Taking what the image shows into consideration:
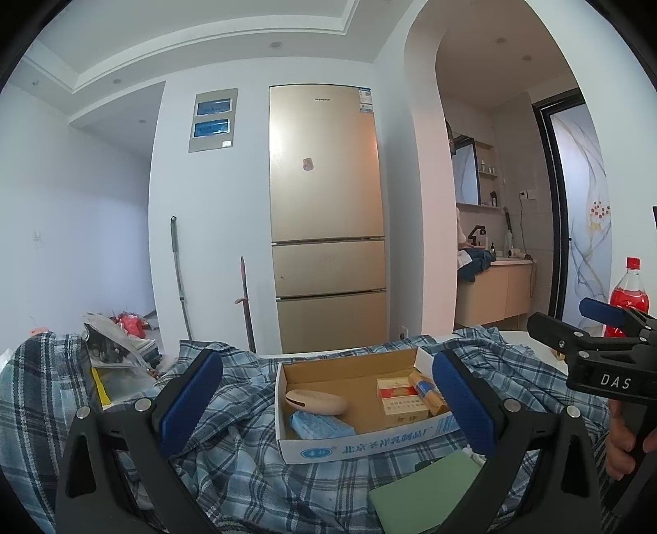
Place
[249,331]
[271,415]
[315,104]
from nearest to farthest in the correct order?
[271,415] → [315,104] → [249,331]

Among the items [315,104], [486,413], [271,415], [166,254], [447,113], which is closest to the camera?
[486,413]

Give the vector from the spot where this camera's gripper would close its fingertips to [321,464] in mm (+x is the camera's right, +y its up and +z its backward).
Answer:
(-7, -163, -82)

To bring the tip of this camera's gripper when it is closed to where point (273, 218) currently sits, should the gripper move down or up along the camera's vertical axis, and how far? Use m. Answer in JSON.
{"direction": "up", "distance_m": 0.291}

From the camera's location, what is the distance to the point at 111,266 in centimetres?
218.6

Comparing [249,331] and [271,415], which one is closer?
[271,415]

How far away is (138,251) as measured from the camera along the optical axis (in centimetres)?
270.8

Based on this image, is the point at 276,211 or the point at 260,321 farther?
the point at 260,321

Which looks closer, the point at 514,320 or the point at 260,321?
the point at 260,321

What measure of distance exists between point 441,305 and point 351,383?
1152 mm

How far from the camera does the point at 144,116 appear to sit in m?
1.708

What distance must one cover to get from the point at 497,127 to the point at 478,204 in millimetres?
919

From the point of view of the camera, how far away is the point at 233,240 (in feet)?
5.044

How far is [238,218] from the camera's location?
152.4 centimetres

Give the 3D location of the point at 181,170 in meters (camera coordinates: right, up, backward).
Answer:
(-1.008, 0.730, -1.408)

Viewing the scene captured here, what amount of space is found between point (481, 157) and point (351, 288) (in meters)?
1.739

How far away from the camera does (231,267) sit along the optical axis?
5.108 feet

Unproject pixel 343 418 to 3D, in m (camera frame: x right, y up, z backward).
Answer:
(0.020, -0.184, -0.292)

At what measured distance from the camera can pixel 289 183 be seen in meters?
1.062

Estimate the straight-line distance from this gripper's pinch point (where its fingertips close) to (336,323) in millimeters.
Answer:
1059

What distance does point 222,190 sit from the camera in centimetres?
148.1

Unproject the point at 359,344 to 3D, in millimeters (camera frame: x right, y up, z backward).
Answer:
(152, -332, -1202)

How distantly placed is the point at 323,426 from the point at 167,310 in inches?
67.04

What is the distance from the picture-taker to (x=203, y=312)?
1.559 m

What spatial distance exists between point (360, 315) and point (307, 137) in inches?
34.52

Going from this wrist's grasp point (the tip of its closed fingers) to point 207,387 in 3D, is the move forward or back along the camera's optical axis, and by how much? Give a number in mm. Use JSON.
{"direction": "back", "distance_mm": 44}

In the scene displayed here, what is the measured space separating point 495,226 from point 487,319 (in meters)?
0.898
